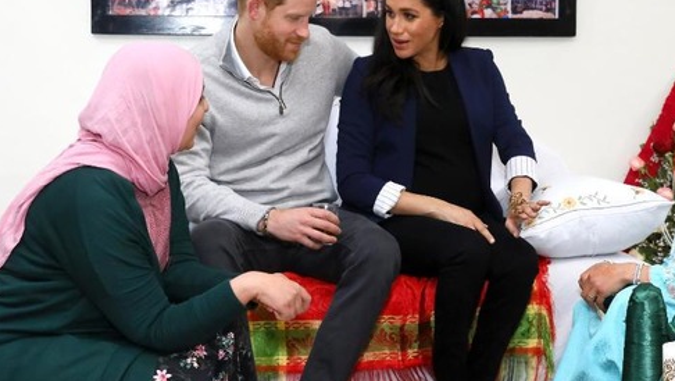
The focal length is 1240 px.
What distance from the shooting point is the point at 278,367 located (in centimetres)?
319

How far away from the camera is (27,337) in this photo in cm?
245

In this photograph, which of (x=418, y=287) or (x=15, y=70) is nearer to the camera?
(x=418, y=287)

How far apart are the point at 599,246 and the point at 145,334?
4.77 ft

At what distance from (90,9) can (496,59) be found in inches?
50.4

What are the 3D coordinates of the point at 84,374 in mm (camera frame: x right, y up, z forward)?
(-484, -351, 2367)

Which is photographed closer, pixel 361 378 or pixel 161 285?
pixel 161 285

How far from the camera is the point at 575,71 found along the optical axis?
13.1 feet

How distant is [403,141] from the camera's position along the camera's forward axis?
3.35 metres

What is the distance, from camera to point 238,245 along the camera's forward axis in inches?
125

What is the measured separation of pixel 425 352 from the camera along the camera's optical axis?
323 centimetres

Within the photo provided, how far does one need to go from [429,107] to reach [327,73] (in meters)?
0.32

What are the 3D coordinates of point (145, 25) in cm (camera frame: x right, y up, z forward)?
(-59, 51, 383)

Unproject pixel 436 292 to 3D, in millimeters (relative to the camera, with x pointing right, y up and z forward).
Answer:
(252, -259, 3126)

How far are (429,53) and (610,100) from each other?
85 cm

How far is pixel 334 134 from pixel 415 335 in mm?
675

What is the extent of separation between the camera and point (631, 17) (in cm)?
401

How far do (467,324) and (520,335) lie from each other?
219mm

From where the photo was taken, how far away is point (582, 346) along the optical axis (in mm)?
2981

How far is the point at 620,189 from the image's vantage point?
136 inches

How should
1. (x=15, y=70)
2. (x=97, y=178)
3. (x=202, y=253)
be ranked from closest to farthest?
(x=97, y=178), (x=202, y=253), (x=15, y=70)

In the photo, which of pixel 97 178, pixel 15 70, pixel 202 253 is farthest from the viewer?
pixel 15 70
